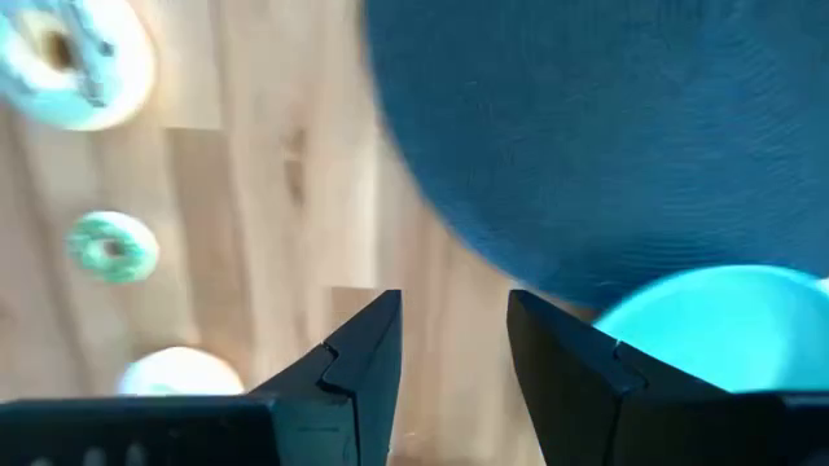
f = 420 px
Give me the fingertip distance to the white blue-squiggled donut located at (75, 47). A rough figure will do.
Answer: ~0.25 metres.
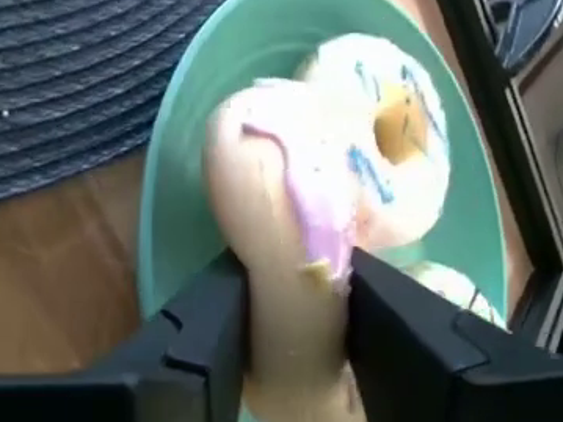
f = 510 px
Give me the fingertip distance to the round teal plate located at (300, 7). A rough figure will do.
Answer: ~0.10 metres.
